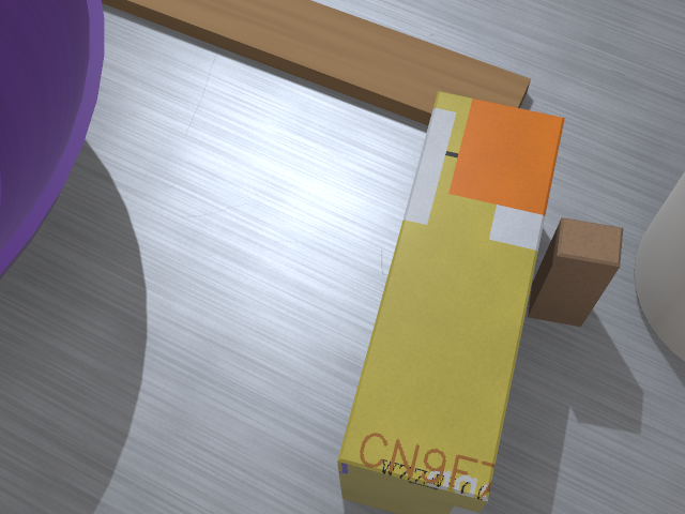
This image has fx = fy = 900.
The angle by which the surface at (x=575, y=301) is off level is 90°.
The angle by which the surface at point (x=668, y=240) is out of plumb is 0°.
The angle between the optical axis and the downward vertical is 24°.
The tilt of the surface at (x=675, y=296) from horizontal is 90°.
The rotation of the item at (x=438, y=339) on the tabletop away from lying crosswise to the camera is 75°.
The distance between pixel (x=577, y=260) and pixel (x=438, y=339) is 2 inches.
